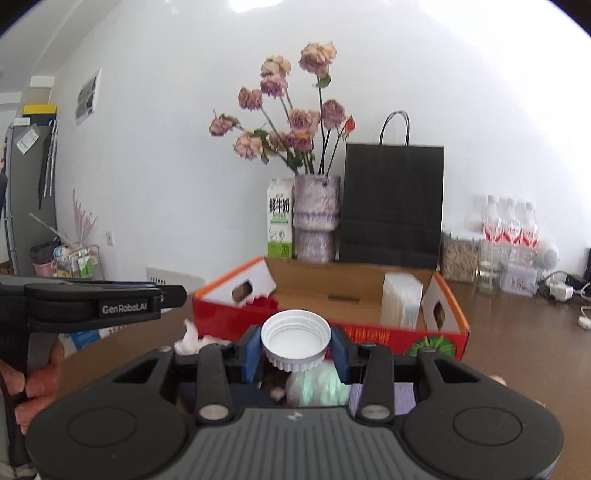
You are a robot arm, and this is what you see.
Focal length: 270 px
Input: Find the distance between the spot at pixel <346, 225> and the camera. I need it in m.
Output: 0.690 m
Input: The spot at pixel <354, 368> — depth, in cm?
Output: 9.5 cm
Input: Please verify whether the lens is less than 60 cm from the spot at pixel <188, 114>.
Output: nope
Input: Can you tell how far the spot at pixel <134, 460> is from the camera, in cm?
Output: 3.5 cm
